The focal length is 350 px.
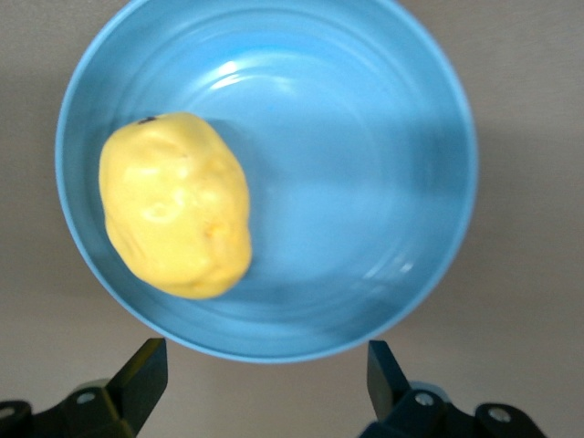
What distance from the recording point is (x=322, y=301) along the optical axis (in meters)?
0.212

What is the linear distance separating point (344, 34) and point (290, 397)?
235mm

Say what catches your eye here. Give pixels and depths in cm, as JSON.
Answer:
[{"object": "plate", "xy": [438, 229], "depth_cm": 19.0}]

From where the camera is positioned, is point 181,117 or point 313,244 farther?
point 313,244

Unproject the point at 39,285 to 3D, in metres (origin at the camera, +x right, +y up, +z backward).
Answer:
(-0.157, -0.040, -0.215)

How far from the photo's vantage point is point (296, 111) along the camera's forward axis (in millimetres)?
178

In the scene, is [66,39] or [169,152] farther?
[66,39]

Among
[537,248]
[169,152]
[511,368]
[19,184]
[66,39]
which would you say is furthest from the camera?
[511,368]

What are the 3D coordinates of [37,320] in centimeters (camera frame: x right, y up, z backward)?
(-16.5, -6.5, -22.5)

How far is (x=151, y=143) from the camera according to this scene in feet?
0.445

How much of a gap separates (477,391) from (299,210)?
0.196 meters

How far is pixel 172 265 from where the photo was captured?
150mm

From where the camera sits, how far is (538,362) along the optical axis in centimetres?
24.9

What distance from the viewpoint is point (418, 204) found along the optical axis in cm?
19.1

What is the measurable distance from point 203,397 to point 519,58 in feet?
0.937

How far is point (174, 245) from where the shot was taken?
146 mm

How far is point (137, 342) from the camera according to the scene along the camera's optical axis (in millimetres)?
234

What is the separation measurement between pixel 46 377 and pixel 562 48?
0.367 metres
